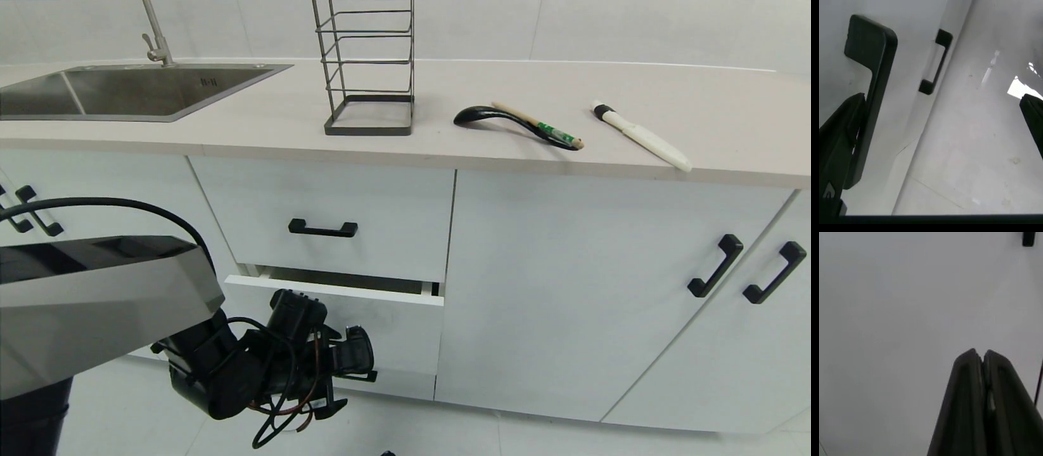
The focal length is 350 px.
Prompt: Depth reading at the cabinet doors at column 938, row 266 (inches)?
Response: The cabinet doors at column 938, row 266 sits about 14.6 inches away.

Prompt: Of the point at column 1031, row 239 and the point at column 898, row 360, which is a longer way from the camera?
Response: The point at column 898, row 360 is farther.

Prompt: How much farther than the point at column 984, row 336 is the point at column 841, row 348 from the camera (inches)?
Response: Depth difference is 2.8 inches.

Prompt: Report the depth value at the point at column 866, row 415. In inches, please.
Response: The point at column 866, row 415 sits about 22.6 inches away.

